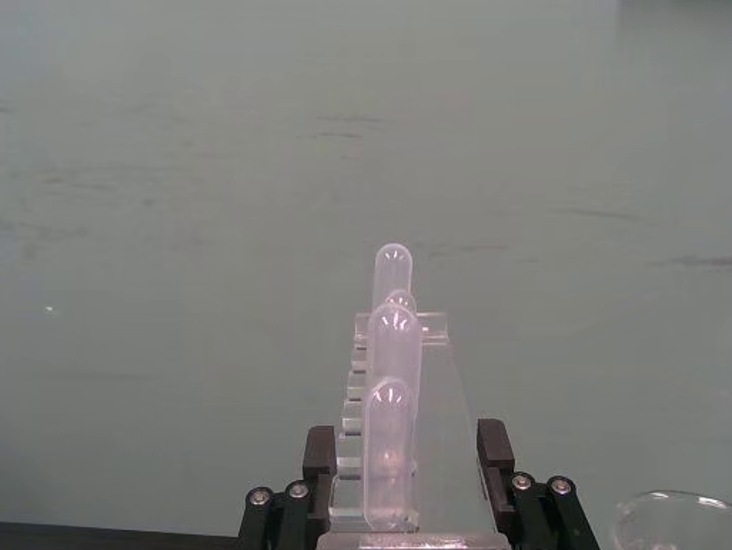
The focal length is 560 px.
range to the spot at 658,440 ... 27.1 inches
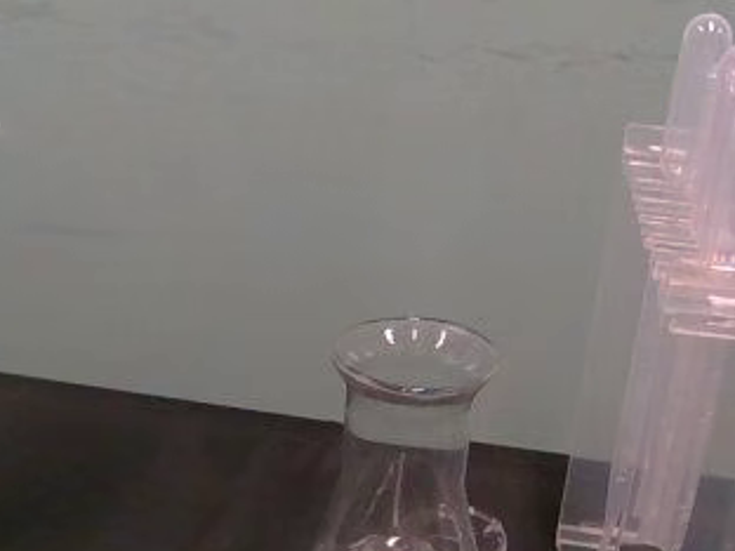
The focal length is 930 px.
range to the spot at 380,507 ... 9.7 inches
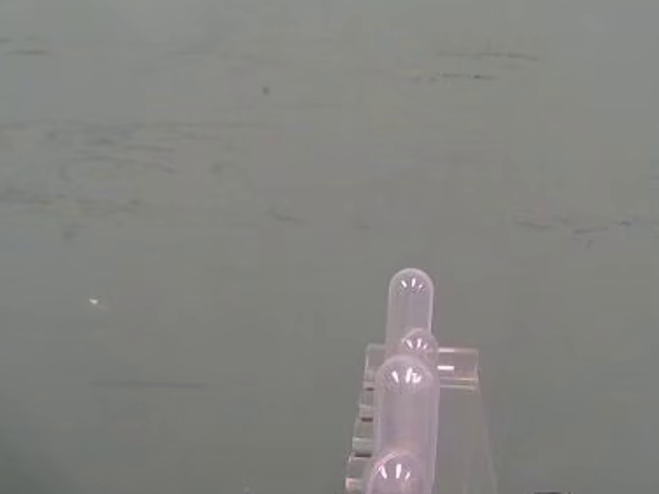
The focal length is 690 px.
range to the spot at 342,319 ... 25.1 inches
